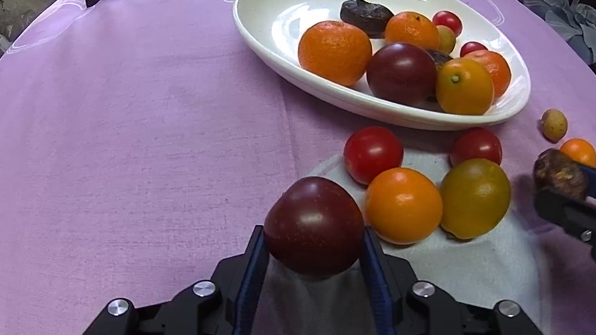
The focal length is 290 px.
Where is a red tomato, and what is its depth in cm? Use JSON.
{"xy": [373, 150], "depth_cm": 13.7}
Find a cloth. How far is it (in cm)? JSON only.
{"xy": [122, 152], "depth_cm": 15.0}
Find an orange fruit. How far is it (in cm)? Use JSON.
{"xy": [402, 202], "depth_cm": 11.5}
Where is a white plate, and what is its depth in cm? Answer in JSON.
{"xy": [281, 4], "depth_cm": 24.2}
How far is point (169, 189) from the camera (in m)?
0.140
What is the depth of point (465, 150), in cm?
14.8
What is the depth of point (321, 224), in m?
0.100
